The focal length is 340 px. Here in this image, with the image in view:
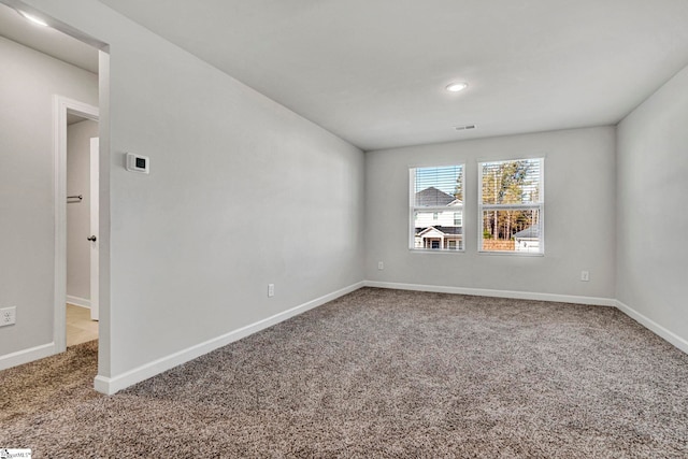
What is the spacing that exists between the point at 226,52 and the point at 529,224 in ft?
14.2

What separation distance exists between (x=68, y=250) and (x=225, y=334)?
3.15 m

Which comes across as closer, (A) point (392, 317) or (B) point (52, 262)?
(B) point (52, 262)

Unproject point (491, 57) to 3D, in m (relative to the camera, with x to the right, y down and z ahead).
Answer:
(1.14, -1.32, 2.63)

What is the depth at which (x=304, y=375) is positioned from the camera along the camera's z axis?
2334 millimetres

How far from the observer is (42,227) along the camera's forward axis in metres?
2.69

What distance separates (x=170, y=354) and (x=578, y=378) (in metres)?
2.84

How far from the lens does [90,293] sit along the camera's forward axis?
414 cm

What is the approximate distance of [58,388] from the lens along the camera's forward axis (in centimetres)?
214

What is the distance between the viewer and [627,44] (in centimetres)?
243

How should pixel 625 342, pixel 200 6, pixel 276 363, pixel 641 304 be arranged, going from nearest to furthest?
pixel 200 6
pixel 276 363
pixel 625 342
pixel 641 304

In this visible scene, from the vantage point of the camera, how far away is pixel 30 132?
262 centimetres

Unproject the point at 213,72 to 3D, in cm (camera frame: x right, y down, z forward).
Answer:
(-108, -130, 283)

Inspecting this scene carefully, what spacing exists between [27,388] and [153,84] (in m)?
2.11

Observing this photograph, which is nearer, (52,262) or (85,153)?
(52,262)

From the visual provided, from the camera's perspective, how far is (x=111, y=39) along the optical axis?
2.08 metres

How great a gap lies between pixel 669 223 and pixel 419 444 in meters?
3.10

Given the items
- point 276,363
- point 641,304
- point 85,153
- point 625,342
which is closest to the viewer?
point 276,363

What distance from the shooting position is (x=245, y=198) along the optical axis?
3180 millimetres

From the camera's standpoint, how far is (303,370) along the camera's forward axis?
2.42 metres

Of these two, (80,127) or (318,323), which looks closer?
(318,323)

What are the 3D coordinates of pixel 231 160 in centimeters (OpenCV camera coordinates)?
(-99, -61, 301)

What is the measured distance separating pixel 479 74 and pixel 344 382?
2.69 m
